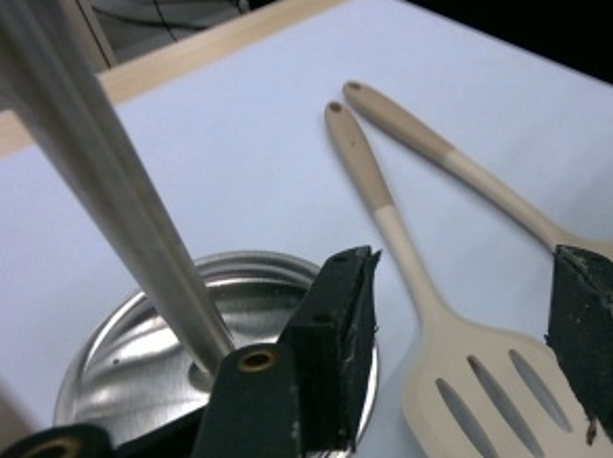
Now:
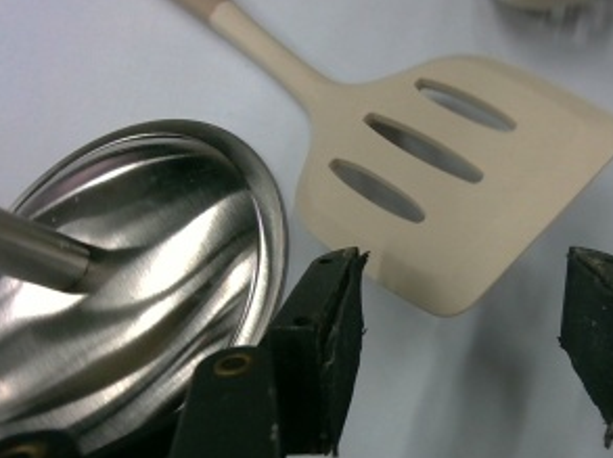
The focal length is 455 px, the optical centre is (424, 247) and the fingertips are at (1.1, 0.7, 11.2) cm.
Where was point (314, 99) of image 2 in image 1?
[432, 317]
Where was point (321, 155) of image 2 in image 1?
[426, 368]
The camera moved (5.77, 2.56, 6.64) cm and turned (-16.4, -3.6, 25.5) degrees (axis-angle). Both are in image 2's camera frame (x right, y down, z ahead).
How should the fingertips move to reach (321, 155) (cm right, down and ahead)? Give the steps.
Same point in image 1: (426, 368)
Lens distortion: small
Corrected for the turn = (426, 368) rotated by (16.4, 3.6, -25.5) degrees = (476, 221)
Disparity in x = 476 - 321 = 155 px
Pixels from centre = 476 - 424 = 52 px
Depth = (focal length * move right - pixels from centre * move ahead) / disparity = (455 * 5.77 - 52 * 6.64) / 155 = (2625.35 - 345.28) / 155 = 2280.07 / 155 = 14.7 cm
Right of the camera = (x - centre x) * depth / focal length = (321 - 424) * 14.7 / 455 = -3.3 cm
Down from the camera = (y - centre y) * depth / focal length = (155 - 247) * 14.7 / 455 = -3.0 cm
Offset = (right, down, depth) - fingertips = (-3.3, -3.0, 14.7) - (1.1, 0.7, 11.2) = (-4.4, -3.7, 3.5) cm
Is that point where the fingertips would close? no
